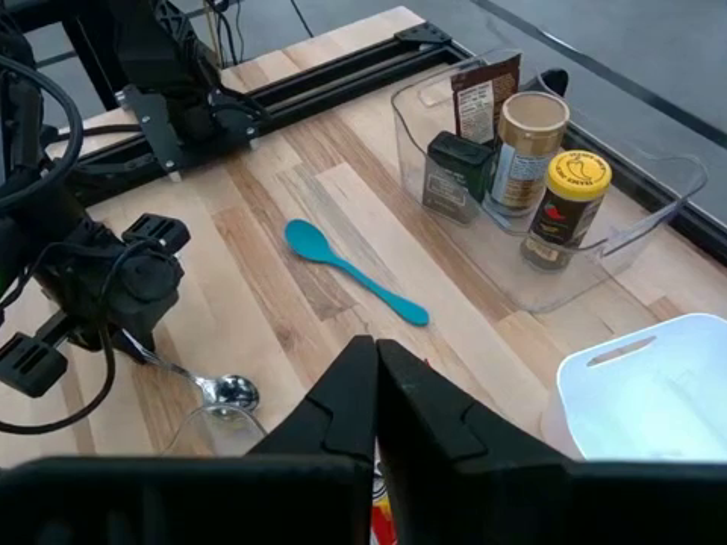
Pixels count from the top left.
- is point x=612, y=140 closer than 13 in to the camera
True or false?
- False.
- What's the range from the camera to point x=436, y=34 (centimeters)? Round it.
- 73 cm.
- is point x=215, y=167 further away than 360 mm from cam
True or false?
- True.
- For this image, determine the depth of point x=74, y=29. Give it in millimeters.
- 831 mm.
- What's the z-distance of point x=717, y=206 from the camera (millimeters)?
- 1772 mm.
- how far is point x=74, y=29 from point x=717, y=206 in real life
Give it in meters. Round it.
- 1.98 m.
